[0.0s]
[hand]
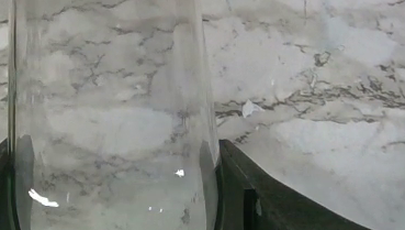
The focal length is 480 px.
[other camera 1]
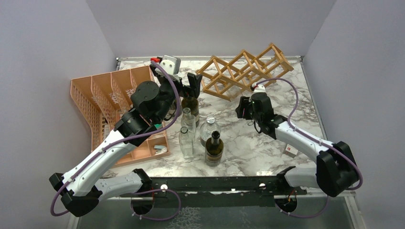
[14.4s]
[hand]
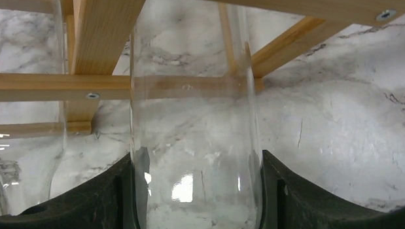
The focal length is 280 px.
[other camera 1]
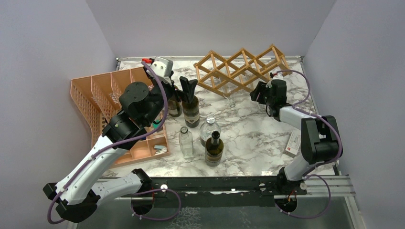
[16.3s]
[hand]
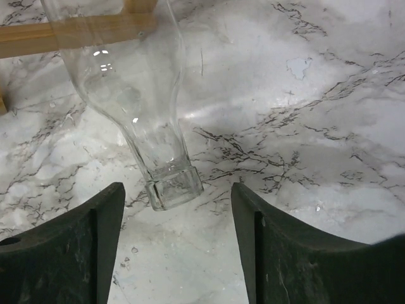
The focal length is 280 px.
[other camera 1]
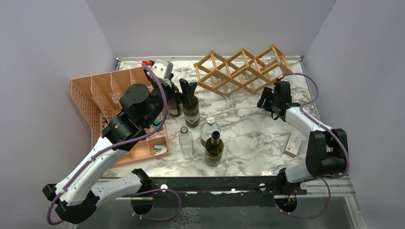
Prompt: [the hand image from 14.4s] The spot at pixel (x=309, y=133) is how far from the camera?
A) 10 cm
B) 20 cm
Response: B)

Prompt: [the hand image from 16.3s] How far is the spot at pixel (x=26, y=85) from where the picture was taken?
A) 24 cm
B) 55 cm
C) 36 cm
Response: A)

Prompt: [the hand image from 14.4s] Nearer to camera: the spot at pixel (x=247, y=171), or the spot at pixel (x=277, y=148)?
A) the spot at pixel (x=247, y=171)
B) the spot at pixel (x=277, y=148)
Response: A)

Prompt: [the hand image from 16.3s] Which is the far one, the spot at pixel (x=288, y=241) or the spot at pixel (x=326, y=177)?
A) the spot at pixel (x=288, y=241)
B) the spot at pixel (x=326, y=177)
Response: B)

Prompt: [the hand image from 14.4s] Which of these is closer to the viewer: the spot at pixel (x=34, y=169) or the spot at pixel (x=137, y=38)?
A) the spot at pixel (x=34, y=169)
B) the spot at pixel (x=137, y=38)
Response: B)

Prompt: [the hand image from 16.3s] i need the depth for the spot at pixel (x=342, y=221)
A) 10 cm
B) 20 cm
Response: B)

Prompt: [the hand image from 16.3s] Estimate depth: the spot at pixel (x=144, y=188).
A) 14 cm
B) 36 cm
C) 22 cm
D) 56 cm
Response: C)

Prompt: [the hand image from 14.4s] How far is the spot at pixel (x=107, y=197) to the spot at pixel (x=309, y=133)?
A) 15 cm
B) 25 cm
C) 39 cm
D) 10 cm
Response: A)

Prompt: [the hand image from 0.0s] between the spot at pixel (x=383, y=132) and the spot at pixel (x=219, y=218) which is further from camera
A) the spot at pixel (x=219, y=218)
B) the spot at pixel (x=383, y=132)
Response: B)

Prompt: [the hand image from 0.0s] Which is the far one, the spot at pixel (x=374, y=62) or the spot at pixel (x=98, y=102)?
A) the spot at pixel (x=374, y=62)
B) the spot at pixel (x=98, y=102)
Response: A)

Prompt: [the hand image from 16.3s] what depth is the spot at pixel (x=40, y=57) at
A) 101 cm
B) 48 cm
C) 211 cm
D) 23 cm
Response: D)

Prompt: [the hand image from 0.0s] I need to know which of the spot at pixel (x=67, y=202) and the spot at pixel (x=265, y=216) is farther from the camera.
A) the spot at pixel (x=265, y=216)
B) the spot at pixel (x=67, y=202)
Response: B)

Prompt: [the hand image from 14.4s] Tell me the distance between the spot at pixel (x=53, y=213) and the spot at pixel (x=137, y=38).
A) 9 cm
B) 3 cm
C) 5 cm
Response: A)

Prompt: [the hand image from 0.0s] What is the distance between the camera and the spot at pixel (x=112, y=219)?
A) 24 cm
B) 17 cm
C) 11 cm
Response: C)

